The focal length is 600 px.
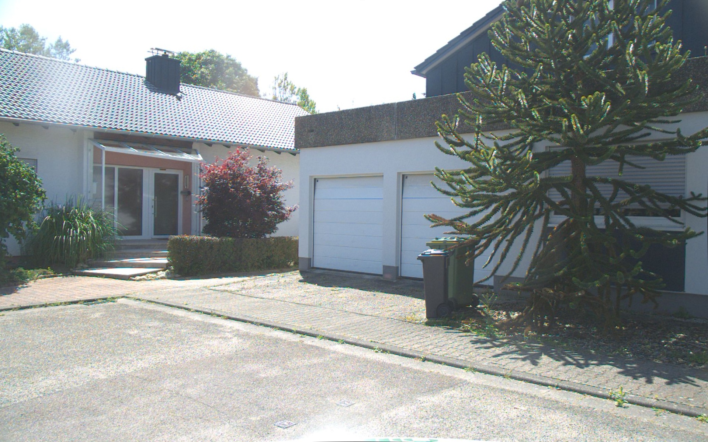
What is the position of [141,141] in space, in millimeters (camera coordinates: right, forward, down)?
(-6514, 17773, -2158)

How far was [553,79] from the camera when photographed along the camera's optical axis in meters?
9.25

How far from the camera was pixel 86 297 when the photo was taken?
10.7 meters

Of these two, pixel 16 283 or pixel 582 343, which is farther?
pixel 16 283

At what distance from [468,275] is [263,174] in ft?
31.7

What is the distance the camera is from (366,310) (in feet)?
30.8

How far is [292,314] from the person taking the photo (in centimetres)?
898

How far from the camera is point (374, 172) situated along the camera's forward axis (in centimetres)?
1301

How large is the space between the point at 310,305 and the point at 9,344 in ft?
14.1

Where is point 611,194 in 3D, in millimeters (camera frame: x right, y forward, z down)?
(4026, 9536, -346)

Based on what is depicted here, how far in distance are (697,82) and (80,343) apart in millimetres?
8922

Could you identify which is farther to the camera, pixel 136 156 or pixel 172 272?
pixel 136 156

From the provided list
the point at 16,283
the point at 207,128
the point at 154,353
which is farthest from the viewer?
the point at 207,128

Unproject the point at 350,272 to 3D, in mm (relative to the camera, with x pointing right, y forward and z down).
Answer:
(-221, 13532, 1190)

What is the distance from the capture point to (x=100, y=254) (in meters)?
15.4

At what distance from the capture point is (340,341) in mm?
7381

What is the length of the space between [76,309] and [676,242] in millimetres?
9008

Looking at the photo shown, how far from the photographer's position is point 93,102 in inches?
708

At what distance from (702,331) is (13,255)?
12.6 meters

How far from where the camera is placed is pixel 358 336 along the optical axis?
733cm

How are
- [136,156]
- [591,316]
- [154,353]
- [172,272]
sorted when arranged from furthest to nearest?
[136,156]
[172,272]
[591,316]
[154,353]

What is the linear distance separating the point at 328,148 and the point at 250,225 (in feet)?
14.7

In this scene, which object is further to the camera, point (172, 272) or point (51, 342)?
point (172, 272)
